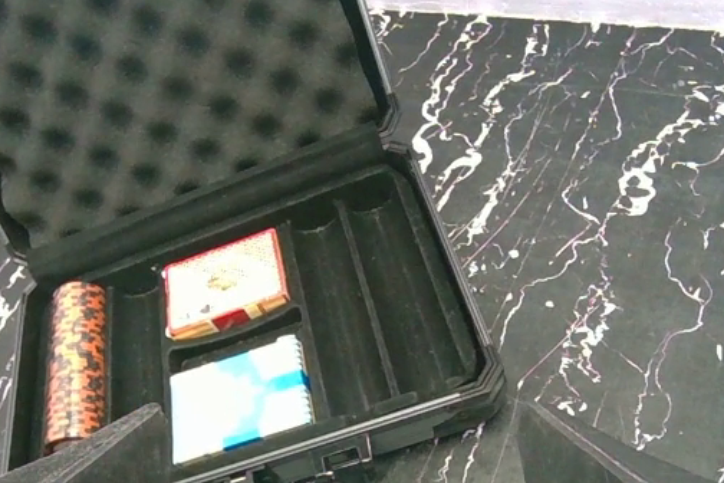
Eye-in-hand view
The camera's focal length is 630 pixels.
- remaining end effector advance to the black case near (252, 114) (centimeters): 34.8
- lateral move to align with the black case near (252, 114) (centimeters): left by 6.9
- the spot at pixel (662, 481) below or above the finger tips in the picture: below
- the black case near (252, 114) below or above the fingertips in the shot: above
